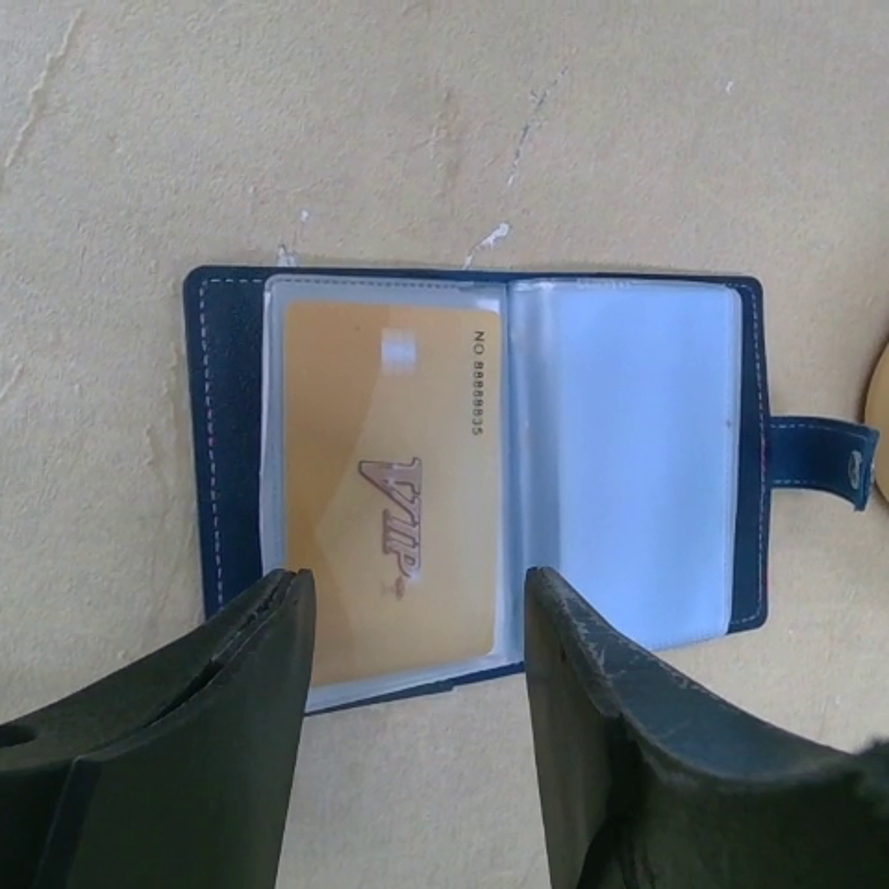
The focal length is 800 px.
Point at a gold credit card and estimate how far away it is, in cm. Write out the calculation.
Position in the image: (389, 365)
Edge pixels: (392, 304), (392, 671)
Apparent size = 671 - 304 = 367 px
Actual size: about 8.5 cm
Distance from the camera = focal length * actual size / apparent size = 800 * 8.5 / 367 = 18.5 cm
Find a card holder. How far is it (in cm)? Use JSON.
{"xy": [651, 454], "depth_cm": 20.8}
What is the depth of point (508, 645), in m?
0.20
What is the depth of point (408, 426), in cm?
18.2
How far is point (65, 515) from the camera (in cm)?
16.7
